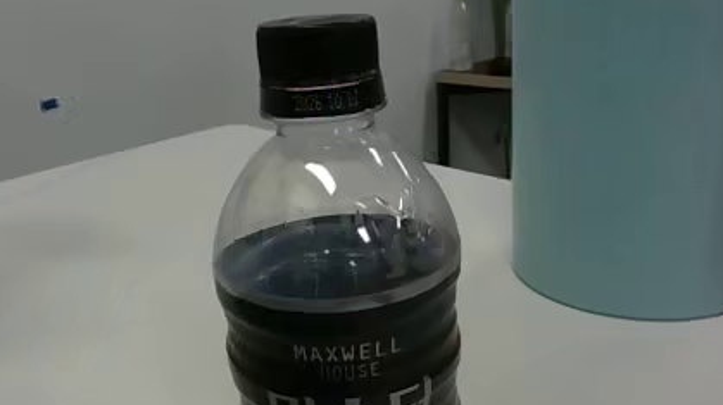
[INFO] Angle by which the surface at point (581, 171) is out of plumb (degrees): 2
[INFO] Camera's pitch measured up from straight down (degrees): 71
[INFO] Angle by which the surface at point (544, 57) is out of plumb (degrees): 1
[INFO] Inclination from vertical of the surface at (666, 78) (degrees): 3
